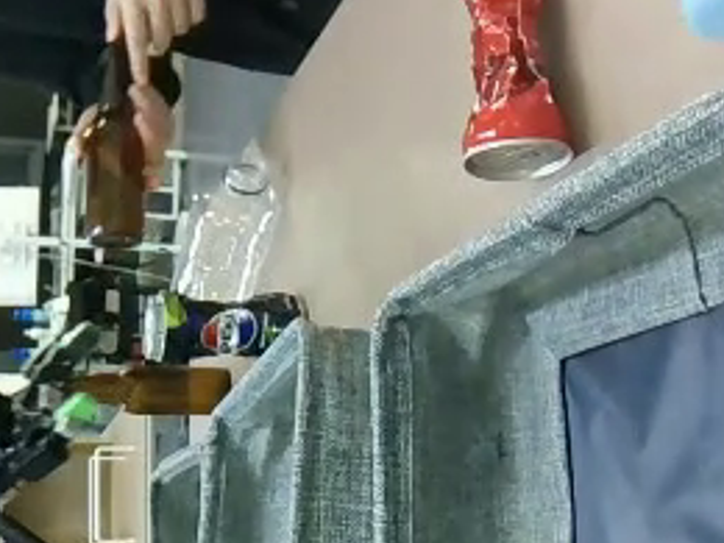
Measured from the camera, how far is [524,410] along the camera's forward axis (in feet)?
1.537

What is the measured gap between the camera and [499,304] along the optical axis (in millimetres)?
456

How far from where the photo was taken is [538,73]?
47.1 centimetres

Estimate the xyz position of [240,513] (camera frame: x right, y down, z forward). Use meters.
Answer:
(-0.093, 0.188, 0.768)

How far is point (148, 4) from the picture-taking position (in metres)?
0.838

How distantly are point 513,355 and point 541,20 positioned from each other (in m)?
0.171

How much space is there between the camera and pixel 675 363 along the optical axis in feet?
1.255

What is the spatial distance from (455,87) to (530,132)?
0.152 m

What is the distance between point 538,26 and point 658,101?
0.113 m

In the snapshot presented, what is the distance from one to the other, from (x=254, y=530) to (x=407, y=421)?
1.148ft

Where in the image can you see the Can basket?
(655, 221)

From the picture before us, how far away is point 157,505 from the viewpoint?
1064mm

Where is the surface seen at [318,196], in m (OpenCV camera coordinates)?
(-0.034, -0.062, 0.829)

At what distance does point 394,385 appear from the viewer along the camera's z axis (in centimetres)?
45.8

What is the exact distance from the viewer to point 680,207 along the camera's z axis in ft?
1.124
